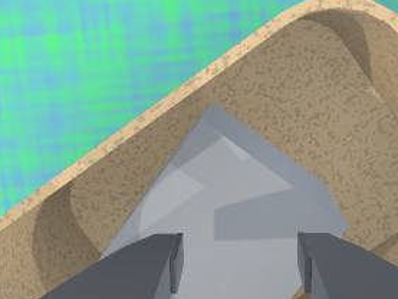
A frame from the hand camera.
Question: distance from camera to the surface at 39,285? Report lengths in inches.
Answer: I'd say 7.0 inches.

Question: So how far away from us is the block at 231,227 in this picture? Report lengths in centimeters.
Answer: It's roughly 16.9 centimeters from the lens.

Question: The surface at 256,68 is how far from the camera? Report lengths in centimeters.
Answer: It's 21.0 centimeters away.

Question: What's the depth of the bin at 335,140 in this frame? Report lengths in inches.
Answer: 8.4 inches or so.

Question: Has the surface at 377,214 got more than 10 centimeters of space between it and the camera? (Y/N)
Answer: Y

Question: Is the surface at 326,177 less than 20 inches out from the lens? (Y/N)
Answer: Y

